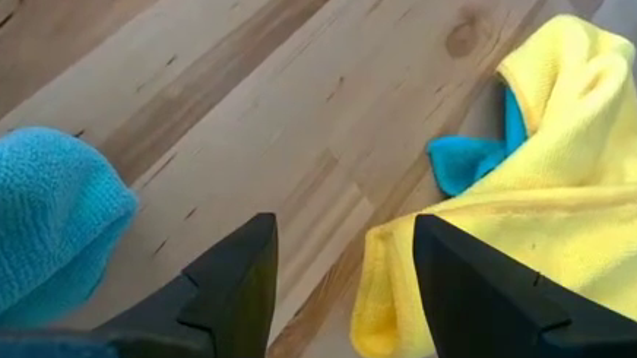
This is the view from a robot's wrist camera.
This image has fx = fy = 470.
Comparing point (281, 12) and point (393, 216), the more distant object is point (393, 216).
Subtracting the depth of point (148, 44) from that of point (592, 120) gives 5 cm.
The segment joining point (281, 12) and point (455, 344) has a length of 16 cm.
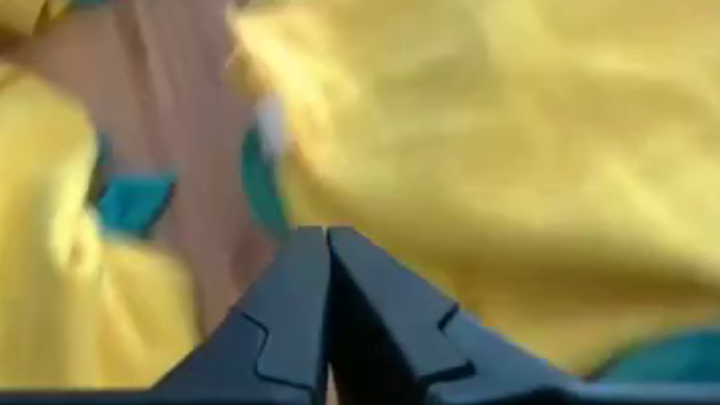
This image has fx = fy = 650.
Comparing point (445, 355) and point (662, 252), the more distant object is point (662, 252).
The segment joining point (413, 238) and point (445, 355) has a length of 16 cm.
